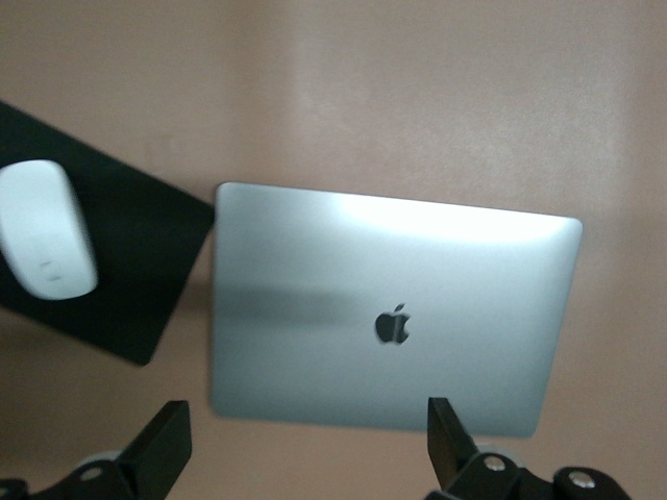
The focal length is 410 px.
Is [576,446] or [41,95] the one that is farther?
[576,446]

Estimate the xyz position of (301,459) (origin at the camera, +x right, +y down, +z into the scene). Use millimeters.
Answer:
(-34, 197, 385)

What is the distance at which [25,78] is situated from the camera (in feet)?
1.002

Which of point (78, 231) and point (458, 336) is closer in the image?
point (78, 231)

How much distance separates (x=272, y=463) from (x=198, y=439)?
7.4 cm

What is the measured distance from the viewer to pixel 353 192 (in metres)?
0.332

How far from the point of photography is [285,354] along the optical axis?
355 millimetres

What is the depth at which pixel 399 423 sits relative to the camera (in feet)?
1.230

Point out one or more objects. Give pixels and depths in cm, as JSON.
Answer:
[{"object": "dark apple logo", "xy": [392, 323], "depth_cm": 35.1}, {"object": "white mouse", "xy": [44, 243], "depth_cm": 31.0}]

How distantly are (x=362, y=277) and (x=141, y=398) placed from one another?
23.0cm

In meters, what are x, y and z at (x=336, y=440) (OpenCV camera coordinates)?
(-0.001, 0.177, 0.382)

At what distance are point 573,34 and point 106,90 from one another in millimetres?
365

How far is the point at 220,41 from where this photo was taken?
0.305m

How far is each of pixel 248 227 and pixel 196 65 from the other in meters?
0.130

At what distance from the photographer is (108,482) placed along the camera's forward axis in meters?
0.099

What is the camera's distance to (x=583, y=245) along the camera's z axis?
0.350m

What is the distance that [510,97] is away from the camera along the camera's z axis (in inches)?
12.63
